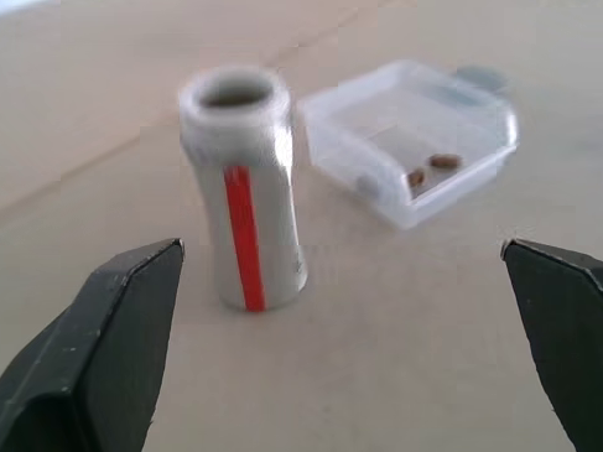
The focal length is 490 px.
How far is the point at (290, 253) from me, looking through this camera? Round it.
The depth is 0.23 m.
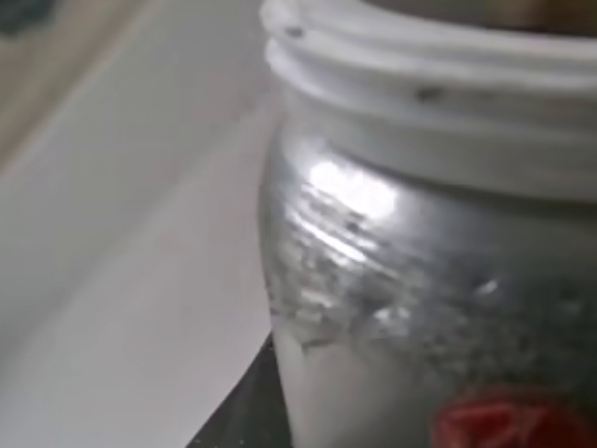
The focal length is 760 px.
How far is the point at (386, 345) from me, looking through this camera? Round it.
The depth is 0.05 m.
